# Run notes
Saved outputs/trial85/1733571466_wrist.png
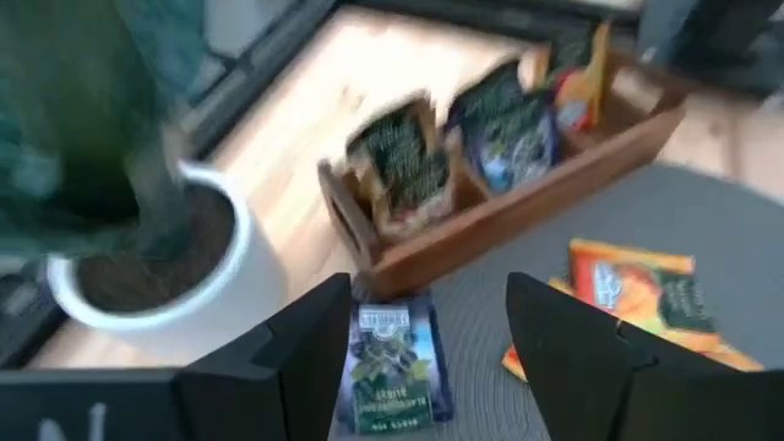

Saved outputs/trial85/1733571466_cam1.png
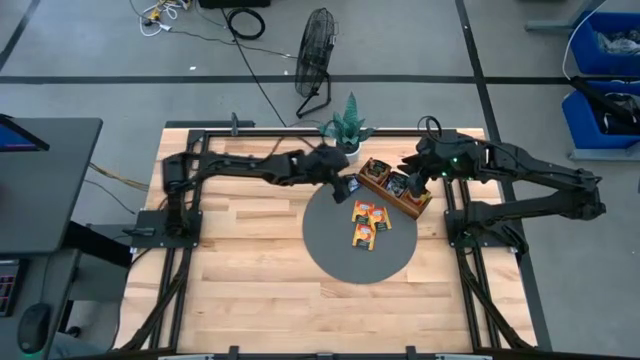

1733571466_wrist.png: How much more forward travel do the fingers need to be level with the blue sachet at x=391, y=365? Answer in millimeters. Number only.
88
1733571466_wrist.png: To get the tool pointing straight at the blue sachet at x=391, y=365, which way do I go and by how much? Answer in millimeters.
13 left, 97 down
